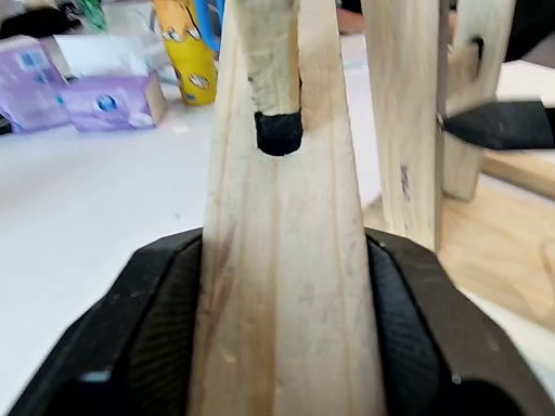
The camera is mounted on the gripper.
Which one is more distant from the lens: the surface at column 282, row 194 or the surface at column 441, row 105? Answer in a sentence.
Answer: Checking the surface at column 282, row 194 against the surface at column 441, row 105, the farther from the camera turns out to be the surface at column 441, row 105.
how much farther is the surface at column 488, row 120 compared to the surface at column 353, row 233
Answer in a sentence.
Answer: In this image, the surface at column 488, row 120 is behind the surface at column 353, row 233 by roughly 7.8 cm.
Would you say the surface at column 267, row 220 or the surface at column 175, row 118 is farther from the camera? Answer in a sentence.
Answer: Comparing how far the surface at column 267, row 220 and the surface at column 175, row 118 are from the camera, the farther is the surface at column 175, row 118.
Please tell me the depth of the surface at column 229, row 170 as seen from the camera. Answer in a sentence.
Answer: The surface at column 229, row 170 lies at roughly 8.9 cm from the camera.
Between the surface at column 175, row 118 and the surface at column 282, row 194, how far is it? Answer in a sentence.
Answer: The estimated distance from the surface at column 175, row 118 to the surface at column 282, row 194 is 50.4 cm.
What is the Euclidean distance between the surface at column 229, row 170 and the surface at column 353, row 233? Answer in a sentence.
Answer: The Euclidean distance from the surface at column 229, row 170 to the surface at column 353, row 233 measures 3.7 cm.
